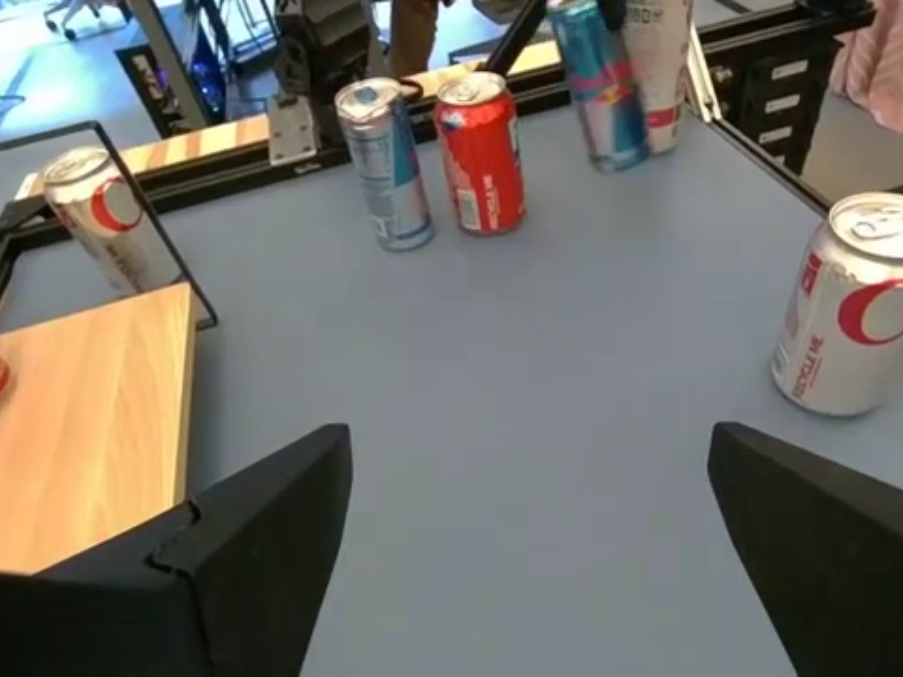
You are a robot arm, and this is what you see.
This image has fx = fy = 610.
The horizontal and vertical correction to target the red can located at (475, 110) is 11 millimeters left and 65 millimeters up.
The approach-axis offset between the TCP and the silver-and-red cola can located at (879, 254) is 190 millimeters.
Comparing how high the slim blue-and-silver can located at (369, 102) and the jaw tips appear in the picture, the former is higher.
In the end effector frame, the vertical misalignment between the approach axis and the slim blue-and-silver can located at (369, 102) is 70 millimeters up.
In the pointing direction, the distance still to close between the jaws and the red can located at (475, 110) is 399 millimeters.
